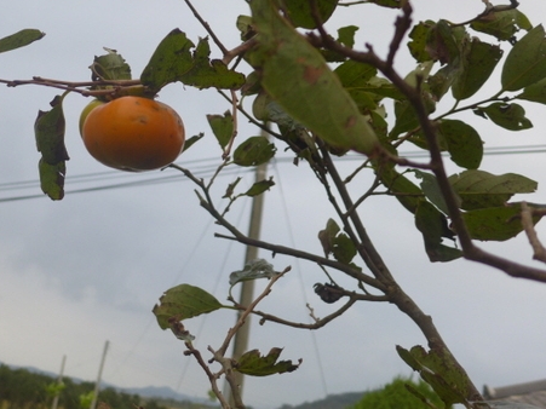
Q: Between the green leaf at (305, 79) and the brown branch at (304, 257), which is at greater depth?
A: The brown branch sits farther back.
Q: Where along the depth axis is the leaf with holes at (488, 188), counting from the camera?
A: About 689 millimeters.
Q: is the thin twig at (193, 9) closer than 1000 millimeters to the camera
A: Yes.
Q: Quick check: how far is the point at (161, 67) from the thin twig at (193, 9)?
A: It's about 63 millimeters.
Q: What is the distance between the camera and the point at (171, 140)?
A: I'd say 719 millimeters.
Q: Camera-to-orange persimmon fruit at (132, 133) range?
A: I'd say 686 millimeters.
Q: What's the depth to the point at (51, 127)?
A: I'd estimate 705 millimeters.
